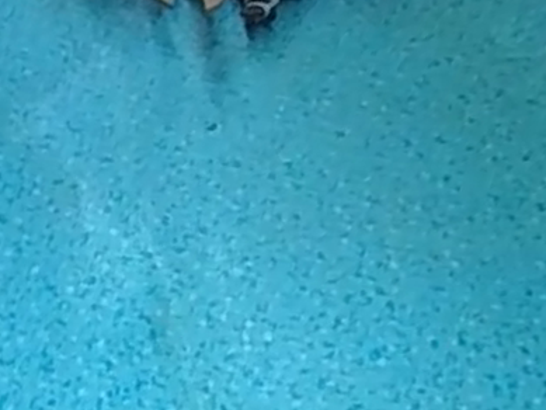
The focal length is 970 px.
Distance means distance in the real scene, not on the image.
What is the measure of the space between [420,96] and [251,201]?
73 millimetres

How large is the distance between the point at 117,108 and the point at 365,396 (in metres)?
0.13

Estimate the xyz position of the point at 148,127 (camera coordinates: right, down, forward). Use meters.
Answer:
(-0.039, -0.024, 0.301)

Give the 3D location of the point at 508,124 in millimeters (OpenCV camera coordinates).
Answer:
(72, -25, 310)

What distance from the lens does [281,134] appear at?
0.992 feet

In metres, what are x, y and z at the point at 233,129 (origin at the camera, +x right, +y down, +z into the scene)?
(-0.012, -0.023, 0.303)

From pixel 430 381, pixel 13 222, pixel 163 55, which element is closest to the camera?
pixel 430 381

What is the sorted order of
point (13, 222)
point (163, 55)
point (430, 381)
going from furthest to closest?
point (163, 55) > point (13, 222) > point (430, 381)

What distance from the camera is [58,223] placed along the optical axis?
0.27m

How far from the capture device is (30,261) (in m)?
0.26

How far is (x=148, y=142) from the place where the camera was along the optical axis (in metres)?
0.29

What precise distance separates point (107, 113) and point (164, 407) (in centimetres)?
11.2

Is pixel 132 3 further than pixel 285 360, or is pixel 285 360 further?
pixel 132 3

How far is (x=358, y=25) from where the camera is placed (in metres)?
0.35

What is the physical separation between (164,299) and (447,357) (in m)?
0.07

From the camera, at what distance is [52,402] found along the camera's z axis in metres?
0.23

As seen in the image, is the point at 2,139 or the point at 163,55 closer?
the point at 2,139

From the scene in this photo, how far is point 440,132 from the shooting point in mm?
304

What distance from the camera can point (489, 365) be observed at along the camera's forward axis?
0.24m

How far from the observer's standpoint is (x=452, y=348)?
24.5 cm

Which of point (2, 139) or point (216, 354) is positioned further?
point (2, 139)

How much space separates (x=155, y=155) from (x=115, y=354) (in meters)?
0.07

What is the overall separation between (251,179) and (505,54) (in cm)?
10.7
